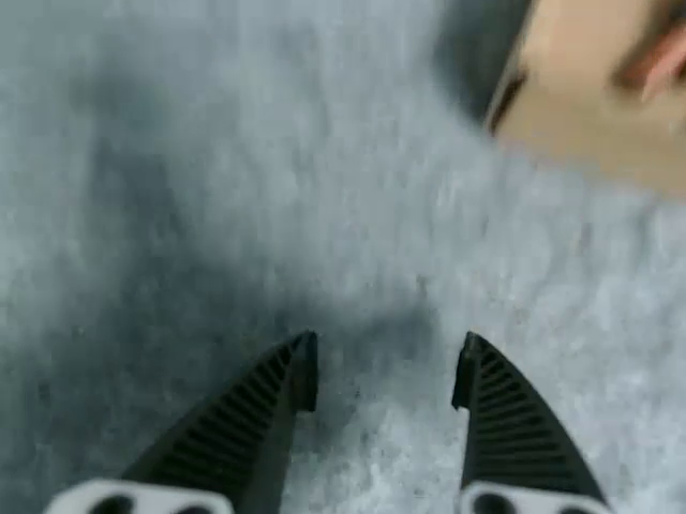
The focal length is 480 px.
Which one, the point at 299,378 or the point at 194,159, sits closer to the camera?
the point at 299,378

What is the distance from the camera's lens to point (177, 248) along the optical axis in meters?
0.15

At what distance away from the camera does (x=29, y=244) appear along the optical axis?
0.15 m

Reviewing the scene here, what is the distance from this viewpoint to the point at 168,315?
0.476 feet

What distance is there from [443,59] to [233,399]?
0.12 metres

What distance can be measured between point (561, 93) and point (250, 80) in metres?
0.10

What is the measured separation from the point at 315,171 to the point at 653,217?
103 millimetres

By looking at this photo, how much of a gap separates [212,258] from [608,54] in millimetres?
138

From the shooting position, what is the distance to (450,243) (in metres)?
0.15

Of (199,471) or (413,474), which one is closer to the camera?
(199,471)

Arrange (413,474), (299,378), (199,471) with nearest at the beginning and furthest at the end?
(199,471) → (299,378) → (413,474)

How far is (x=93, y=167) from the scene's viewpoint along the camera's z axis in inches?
6.07

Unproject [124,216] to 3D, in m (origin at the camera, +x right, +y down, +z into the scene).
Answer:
(-0.072, -0.013, 0.151)

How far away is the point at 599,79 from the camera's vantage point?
150 millimetres

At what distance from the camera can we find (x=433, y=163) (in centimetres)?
15.1

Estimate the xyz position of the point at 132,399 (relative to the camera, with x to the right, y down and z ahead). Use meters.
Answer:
(-0.065, 0.041, 0.141)

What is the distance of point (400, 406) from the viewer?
5.45 inches

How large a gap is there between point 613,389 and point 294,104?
5.07 inches

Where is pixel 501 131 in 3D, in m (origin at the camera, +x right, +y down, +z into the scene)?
(0.042, -0.037, 0.141)

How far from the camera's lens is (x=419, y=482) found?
0.14m

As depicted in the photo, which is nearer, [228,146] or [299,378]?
[299,378]

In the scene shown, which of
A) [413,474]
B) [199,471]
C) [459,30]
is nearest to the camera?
[199,471]

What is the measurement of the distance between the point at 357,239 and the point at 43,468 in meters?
0.11
